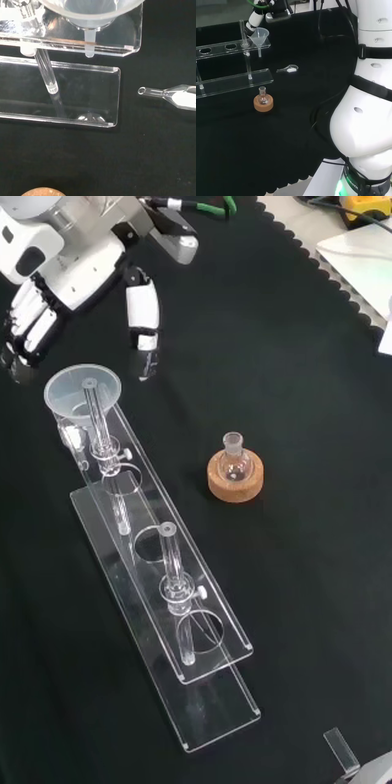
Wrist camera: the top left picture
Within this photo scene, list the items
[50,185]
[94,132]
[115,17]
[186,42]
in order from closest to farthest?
1. [115,17]
2. [50,185]
3. [94,132]
4. [186,42]

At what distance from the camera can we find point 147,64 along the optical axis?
1.301 ft

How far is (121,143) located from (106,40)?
189 millimetres

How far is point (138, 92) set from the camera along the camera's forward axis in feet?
1.239

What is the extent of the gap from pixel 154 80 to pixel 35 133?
0.194 metres

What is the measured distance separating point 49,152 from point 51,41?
18.9 centimetres

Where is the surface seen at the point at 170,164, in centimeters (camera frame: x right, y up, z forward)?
(9.8, -9.0, 34.1)

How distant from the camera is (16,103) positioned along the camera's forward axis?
14.31 inches

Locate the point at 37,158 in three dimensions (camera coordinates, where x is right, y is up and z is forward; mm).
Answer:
(-82, -82, 337)

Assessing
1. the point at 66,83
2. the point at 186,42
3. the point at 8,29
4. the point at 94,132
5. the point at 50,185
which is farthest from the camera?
the point at 186,42

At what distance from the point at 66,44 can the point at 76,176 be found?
0.651 feet

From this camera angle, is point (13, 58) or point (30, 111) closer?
point (30, 111)

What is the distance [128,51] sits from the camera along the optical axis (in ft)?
0.640

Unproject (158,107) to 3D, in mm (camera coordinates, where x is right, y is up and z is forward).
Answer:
(89, -14, 371)

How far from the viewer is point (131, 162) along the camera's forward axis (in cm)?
34.0

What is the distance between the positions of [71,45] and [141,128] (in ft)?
0.656

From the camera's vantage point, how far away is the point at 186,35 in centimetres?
41.9

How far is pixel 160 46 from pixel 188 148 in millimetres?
166

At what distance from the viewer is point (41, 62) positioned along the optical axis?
0.286 m

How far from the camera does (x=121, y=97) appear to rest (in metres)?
0.375

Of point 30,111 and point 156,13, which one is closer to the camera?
point 30,111

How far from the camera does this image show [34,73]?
1.252 ft

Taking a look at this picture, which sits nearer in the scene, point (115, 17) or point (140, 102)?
point (115, 17)
